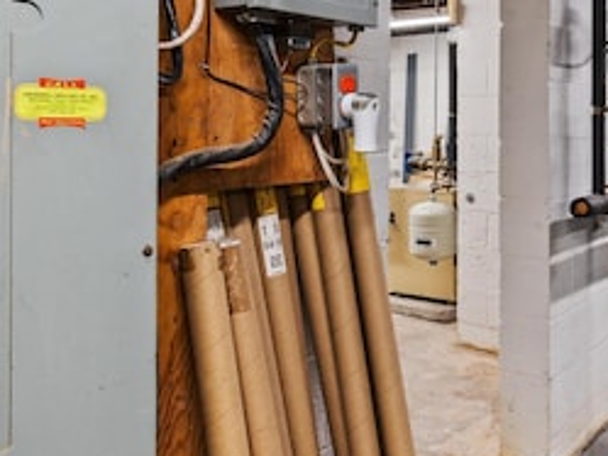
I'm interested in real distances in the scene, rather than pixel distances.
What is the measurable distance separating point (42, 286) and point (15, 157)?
0.15 metres

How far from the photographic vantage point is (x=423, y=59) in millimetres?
6788

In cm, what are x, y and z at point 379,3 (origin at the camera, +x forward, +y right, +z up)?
(125, 15, 43)

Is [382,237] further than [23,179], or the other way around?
[382,237]

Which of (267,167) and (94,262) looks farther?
(267,167)

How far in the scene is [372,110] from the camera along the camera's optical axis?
1.18m

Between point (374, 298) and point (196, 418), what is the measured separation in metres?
0.40

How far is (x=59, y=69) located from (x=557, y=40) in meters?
1.98

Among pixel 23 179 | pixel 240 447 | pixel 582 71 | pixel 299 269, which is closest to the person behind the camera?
pixel 23 179

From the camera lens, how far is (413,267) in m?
4.79

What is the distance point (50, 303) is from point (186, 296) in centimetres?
23

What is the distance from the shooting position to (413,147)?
6850mm

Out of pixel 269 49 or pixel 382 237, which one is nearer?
pixel 269 49

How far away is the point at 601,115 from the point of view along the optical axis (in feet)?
7.89

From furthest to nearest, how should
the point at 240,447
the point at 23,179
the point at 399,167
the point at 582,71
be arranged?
the point at 399,167 > the point at 582,71 > the point at 240,447 > the point at 23,179

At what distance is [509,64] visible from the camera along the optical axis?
7.81 feet

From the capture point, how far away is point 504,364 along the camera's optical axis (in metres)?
2.50

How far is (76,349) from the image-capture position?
89 cm

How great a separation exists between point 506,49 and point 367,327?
1.48m

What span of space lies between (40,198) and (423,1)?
5.33 meters

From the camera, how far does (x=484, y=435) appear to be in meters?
2.84

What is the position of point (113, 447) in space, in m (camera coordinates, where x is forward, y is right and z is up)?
(0.93, -0.22, -0.26)

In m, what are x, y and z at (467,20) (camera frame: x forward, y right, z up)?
(3.76, 0.95, 1.21)
